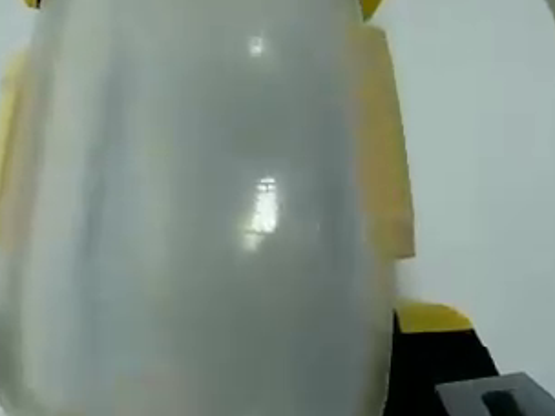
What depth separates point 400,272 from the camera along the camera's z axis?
16.2cm

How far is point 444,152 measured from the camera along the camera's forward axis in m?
0.17

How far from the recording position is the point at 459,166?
0.556 ft

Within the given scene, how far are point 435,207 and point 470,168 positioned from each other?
0.088ft

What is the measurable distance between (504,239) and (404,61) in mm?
101

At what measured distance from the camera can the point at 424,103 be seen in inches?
6.85

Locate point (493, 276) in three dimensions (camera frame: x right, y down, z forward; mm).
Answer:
(104, 37, 162)

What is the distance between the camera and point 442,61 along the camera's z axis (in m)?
0.18

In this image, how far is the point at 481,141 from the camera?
0.563 feet

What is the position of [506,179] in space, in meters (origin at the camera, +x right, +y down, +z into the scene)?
(0.115, -0.007, 0.169)

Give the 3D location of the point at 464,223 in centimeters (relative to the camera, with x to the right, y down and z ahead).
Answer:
(8.7, 1.1, 16.6)

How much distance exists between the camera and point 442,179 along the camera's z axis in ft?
0.55

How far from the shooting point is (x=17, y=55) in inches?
6.84

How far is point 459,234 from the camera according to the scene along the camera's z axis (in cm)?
16.5
